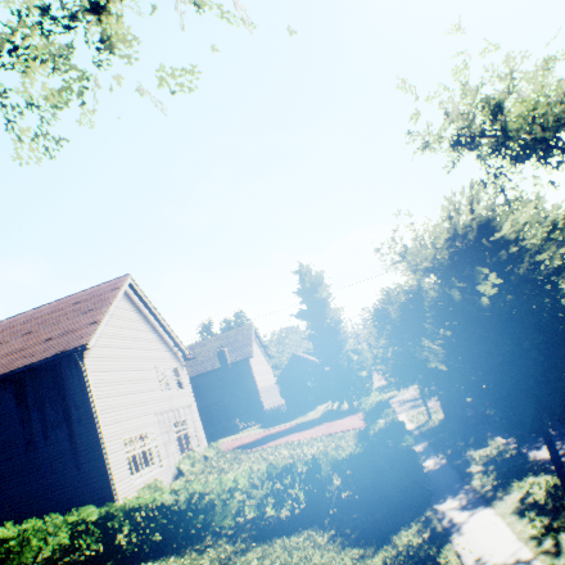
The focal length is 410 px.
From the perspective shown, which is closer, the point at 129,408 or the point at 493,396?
the point at 493,396

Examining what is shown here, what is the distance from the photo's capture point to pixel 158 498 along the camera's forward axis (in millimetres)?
12117

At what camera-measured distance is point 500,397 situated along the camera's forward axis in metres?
6.81

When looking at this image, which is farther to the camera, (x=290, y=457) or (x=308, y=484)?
(x=290, y=457)

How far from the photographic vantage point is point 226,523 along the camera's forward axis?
455 inches

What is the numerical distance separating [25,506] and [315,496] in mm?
13019

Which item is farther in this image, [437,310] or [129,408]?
[129,408]

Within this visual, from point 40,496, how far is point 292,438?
14902 mm

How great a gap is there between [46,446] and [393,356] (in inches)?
575

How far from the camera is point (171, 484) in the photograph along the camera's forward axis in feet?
63.0

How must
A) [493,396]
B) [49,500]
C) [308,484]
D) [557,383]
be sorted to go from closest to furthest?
1. [557,383]
2. [493,396]
3. [308,484]
4. [49,500]

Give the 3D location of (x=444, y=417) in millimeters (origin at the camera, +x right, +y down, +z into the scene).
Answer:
(7939, 6645, 19004)

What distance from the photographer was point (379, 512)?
34.2 ft

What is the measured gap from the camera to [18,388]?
59.1ft

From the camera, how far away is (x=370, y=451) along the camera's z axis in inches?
442

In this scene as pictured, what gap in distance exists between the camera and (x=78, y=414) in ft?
56.8

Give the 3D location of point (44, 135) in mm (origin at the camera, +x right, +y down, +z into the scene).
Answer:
(-5587, -3417, 10480)

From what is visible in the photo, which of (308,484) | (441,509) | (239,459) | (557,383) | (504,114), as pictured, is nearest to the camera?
(557,383)

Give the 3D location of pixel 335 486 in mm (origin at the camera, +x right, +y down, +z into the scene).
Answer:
(1680, 6347, 12211)

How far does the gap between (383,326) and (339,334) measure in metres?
15.5

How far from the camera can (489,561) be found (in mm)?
6638

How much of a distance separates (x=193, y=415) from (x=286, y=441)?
6.19 meters

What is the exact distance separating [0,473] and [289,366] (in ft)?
96.2
